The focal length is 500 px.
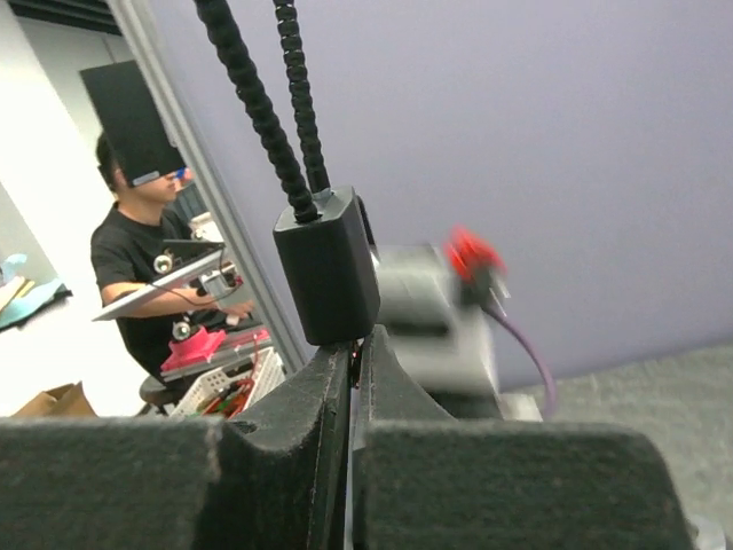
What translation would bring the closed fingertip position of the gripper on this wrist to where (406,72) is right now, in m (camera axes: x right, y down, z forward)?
(0.058, -0.303, 0.547)

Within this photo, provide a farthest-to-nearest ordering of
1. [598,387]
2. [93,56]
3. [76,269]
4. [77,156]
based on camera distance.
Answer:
[93,56], [77,156], [76,269], [598,387]

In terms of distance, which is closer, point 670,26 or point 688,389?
point 670,26

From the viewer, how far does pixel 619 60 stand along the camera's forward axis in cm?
65.2

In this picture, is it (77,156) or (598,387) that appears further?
(77,156)

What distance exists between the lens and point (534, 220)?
749 mm

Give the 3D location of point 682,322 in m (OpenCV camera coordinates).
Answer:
(0.503, 0.076, 0.774)

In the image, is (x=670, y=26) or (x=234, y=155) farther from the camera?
(x=234, y=155)

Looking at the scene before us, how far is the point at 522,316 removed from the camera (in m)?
0.809

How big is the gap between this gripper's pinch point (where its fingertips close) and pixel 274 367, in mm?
1021

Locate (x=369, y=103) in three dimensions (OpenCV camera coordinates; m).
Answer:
(0.004, -0.249, 0.720)

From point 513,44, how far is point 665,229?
1.160 ft

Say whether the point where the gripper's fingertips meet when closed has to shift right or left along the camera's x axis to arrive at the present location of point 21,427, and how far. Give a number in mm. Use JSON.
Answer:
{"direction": "left", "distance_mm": 21}

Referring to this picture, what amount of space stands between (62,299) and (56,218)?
495 millimetres

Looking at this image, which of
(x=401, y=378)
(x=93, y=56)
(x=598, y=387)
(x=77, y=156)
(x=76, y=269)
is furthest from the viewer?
(x=93, y=56)

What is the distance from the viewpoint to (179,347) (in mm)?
1460

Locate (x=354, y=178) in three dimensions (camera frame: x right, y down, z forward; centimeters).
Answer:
(-1.8, -14.9, 76.5)

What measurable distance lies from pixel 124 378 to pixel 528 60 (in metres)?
3.084

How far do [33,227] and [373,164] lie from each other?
9.113 feet

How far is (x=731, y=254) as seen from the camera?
724 millimetres

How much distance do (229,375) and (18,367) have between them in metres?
1.955

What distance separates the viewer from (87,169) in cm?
331.9

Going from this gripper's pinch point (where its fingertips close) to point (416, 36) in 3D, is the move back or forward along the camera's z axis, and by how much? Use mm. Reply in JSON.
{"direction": "forward", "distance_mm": 528}

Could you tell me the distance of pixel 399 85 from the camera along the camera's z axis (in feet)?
2.310

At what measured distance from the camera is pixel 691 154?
0.682 m

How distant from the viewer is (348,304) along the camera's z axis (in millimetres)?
119

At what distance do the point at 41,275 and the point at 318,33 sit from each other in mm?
2844
